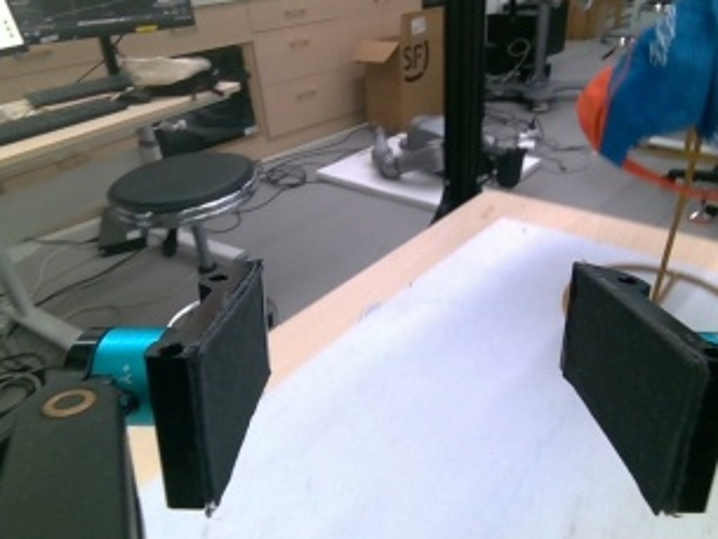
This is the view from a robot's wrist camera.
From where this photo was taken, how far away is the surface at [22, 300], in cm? 157.1 centimeters
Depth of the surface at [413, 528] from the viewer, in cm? 31.5 centimeters
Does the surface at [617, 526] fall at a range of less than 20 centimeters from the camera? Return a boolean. False
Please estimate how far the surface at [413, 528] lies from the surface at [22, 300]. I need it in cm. 164.7 centimeters
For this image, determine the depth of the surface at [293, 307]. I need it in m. 1.629 meters
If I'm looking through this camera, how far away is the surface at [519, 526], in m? 0.310 meters
